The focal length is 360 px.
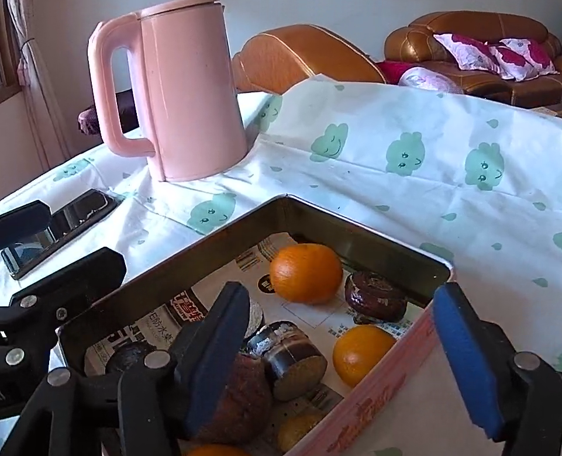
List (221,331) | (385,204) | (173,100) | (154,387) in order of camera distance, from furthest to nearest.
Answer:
(173,100) → (385,204) → (221,331) → (154,387)

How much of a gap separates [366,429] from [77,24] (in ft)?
8.257

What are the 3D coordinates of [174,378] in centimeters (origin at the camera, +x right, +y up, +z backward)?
(-2.5, -3.4, -7.3)

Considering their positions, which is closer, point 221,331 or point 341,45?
point 221,331

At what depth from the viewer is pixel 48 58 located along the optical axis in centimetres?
179.6

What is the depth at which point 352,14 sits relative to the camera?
225.8cm

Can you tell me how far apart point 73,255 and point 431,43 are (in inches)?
101.30

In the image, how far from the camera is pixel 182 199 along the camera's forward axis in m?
0.381

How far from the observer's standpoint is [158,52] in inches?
13.86

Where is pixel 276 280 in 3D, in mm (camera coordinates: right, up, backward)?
(-3, -34, -232)

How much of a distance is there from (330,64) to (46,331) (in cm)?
129.5

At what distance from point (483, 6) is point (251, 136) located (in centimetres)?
328.2

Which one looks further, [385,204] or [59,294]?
[385,204]

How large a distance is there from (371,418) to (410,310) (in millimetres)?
82

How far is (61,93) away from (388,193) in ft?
7.863

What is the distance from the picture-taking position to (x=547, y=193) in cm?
29.1

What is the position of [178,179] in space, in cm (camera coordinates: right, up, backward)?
(-12.8, 5.7, -43.2)

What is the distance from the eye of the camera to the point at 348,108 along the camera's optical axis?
431mm

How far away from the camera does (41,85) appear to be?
1.592 metres

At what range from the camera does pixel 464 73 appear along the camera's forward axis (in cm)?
185.2

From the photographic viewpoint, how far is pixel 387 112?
409mm

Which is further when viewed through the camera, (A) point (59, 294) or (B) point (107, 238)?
(B) point (107, 238)

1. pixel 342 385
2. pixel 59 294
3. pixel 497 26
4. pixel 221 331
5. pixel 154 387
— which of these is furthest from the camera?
pixel 497 26
